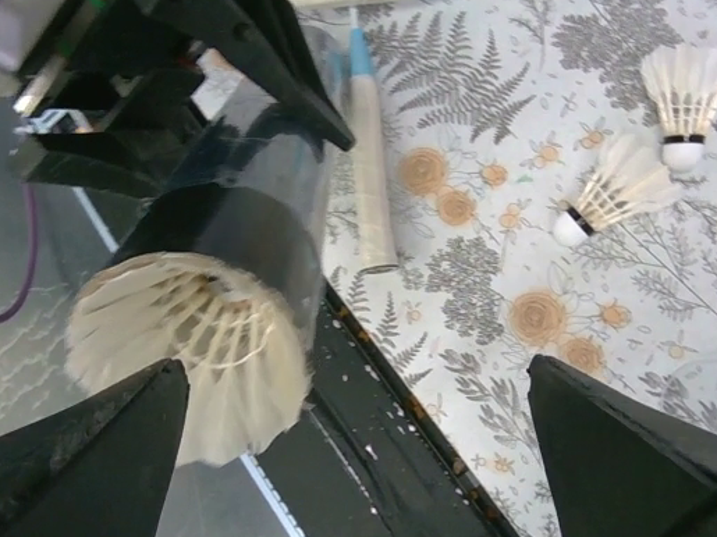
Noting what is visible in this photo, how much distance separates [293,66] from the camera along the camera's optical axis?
0.282m

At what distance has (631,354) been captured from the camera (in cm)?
42.7

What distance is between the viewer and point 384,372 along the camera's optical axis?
1.578 ft

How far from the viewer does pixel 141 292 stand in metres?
0.160

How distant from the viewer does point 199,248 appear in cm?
15.6

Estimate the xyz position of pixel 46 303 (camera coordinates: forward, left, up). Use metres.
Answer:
(0.547, 0.285, -0.033)

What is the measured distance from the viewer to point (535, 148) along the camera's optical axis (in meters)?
0.470

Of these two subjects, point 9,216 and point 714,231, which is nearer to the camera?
point 714,231

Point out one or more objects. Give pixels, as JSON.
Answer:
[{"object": "white shuttlecock", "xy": [188, 351]}]

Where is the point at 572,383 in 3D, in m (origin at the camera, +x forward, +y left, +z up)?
(0.120, -0.043, -0.023)

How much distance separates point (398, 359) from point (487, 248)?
110 millimetres

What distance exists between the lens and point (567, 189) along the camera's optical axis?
0.459 m

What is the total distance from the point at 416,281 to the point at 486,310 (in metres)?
0.058

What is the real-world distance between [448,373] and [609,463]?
1.174 ft

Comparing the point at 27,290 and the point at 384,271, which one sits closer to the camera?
the point at 384,271

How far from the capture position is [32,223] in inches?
22.11

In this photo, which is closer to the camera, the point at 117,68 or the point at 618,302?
the point at 117,68

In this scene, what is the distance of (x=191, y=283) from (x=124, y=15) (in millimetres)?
122
